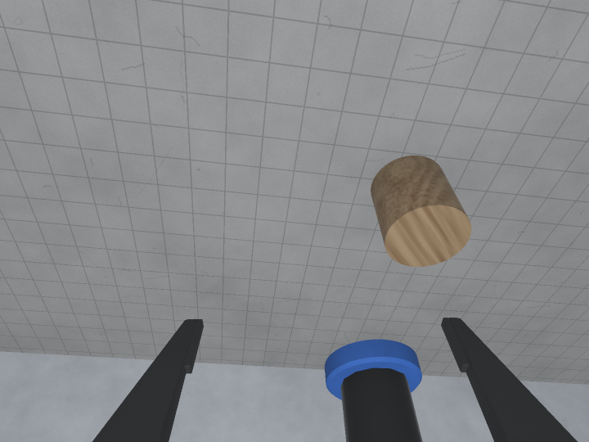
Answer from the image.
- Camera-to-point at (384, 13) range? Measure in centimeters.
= 17.3
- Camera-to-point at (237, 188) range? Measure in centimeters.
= 23.5
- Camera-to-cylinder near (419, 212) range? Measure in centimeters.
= 19.0
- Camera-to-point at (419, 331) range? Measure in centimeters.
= 34.0
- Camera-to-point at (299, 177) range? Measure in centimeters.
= 23.0
